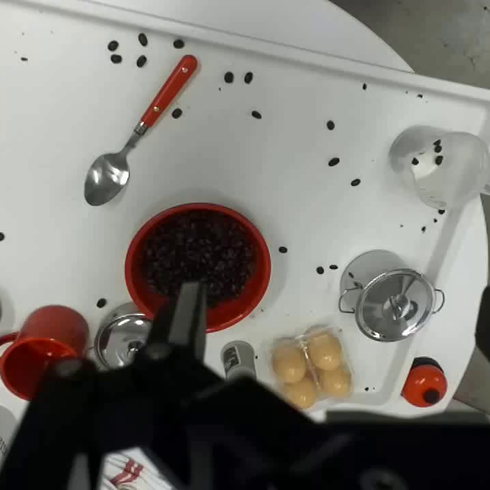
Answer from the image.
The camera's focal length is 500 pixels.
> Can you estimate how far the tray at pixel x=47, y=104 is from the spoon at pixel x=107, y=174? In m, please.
0.094 m
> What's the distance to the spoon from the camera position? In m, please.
0.559 m
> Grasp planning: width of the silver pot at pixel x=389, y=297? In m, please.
0.115 m
